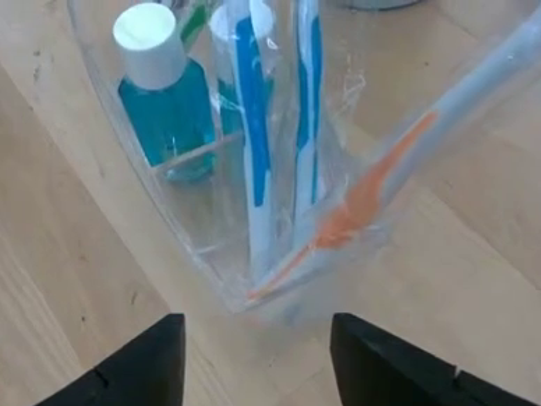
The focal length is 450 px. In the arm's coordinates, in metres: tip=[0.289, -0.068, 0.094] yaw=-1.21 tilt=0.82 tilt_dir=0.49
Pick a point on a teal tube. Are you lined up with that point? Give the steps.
Teal tube: pixel (163, 96)
Going straight down, the gripper lands at: (270, 392)
Error right in the image ~ -0.034 m
Error up in the image ~ 0.100 m
Image right, in the arm's axes = (cos(yaw), sin(yaw)) = (cos(-1.21), sin(-1.21)) = (0.353, -0.936)
Image up, in the arm's axes = (-sin(yaw), cos(yaw)) = (0.936, 0.353)
Move = error right * image right + error up * image up = -0.034 * (0.353, -0.936) + 0.100 * (0.936, 0.353) = (0.082, 0.067) m
Goal = tip + move = (0.289, -0.068) + (0.082, 0.067) = (0.371, -0.001) m
Distance to move = sqrt(0.082**2 + 0.067**2) = 0.106 m
Lined up (within 0.02 m)? 0.106 >= 0.02, so no
